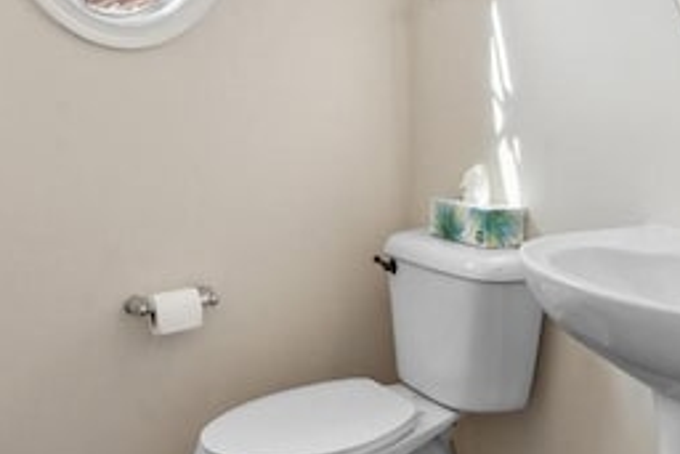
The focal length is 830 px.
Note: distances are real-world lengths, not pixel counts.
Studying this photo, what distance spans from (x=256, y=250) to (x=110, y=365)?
1.38ft

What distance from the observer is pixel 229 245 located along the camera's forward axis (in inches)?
83.6

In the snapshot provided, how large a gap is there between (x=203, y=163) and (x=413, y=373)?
717 mm

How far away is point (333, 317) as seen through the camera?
2.29 meters

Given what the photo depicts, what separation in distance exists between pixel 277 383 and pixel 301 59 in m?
0.84

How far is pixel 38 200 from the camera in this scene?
1.90 m

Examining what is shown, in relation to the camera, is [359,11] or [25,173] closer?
[25,173]

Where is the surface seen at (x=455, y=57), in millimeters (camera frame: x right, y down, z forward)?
(305, -448, 2120)

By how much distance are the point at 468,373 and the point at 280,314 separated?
0.54m

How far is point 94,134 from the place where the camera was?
6.34ft

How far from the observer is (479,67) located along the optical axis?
2.04 metres

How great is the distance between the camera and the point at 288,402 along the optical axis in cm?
196

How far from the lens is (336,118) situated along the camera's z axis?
2.23 metres

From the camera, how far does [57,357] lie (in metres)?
1.97

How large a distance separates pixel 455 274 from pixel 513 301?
0.47 ft

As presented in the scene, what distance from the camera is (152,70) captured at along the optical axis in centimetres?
197

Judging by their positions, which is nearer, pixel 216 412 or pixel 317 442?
pixel 317 442

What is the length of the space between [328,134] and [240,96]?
10.6 inches

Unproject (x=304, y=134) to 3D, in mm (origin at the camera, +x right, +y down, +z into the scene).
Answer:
(-91, -251, 2188)

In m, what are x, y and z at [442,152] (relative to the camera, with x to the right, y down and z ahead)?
(0.28, -0.20, 2.21)
